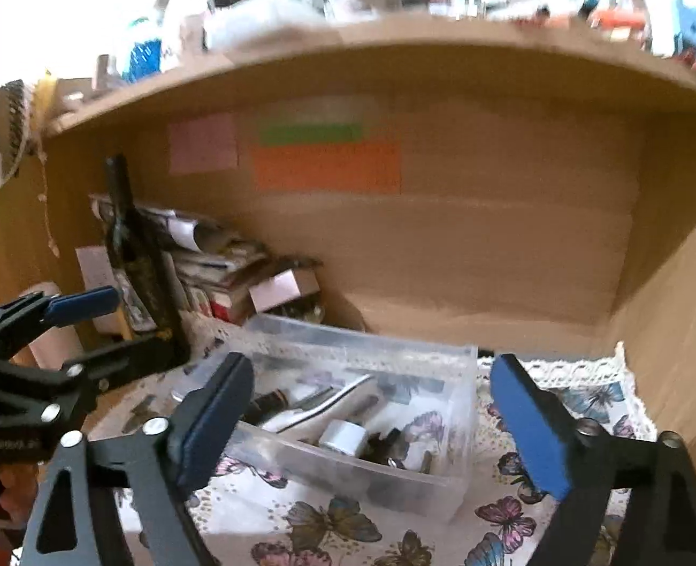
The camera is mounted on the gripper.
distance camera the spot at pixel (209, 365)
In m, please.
The camera sees the spot at pixel (209, 365) at a depth of 0.304 m.
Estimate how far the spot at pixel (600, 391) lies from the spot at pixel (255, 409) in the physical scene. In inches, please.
As the crow flies, the spot at pixel (255, 409) to the spot at pixel (600, 391) is 15.7 in.
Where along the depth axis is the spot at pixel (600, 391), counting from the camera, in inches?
The spot at pixel (600, 391) has a depth from the camera of 11.6 in.
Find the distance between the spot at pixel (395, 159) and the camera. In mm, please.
Measured from the camera, the spot at pixel (395, 159) is 378 mm away.
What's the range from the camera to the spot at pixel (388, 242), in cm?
The spot at pixel (388, 242) appears at a camera distance of 42.6 cm.
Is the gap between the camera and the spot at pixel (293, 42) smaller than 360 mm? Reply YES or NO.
YES
